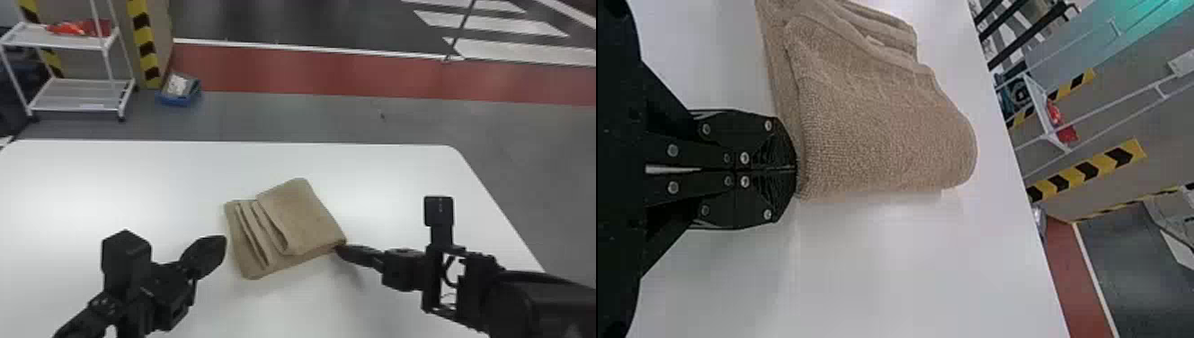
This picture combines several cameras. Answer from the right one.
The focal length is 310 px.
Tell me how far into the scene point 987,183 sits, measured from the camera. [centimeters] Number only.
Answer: 38.3
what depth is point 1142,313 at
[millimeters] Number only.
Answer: 2888
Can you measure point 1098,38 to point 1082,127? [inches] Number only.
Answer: 25.8
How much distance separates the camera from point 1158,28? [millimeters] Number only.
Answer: 1817
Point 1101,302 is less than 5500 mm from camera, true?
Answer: Yes.
